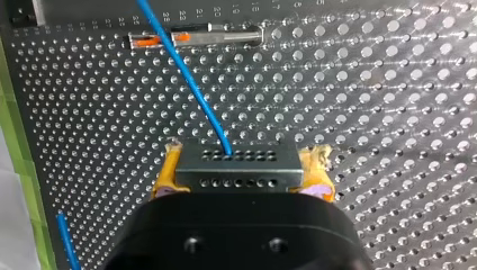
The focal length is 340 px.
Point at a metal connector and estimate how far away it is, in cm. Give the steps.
Pixel: (236, 161)
Opposite edges: (176, 167), (300, 167)
Size in the image = 300 − 176 = 124 px
Real size ≈ 4.3 cm
Depth = focal length × real size / size in the image = 340 × 4.3 / 124 = 11.8 cm
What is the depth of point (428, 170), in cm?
30.3
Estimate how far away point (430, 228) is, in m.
0.317
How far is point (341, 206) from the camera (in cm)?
34.4
